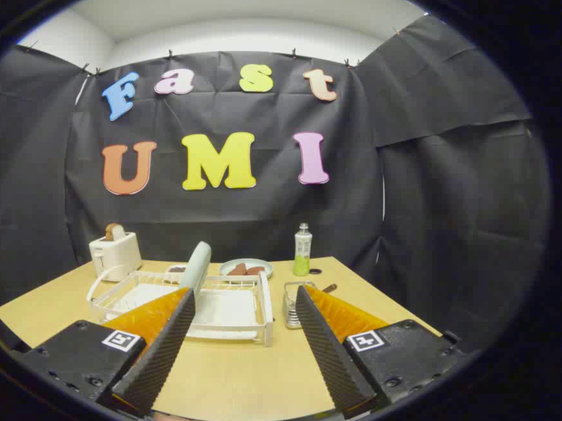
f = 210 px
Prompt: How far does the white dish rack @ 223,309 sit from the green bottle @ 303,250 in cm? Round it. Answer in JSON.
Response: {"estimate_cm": 35}

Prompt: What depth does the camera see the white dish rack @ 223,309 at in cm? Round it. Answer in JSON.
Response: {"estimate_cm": 44}

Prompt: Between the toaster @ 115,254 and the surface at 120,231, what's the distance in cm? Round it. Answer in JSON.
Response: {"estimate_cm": 13}

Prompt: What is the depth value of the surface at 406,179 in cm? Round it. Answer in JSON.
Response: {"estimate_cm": 88}

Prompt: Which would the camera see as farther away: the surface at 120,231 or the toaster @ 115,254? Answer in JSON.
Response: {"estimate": "surface at 120,231"}

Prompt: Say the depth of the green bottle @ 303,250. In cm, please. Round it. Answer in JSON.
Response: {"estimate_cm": 69}

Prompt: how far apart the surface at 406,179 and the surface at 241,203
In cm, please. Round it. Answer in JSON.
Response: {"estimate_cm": 83}

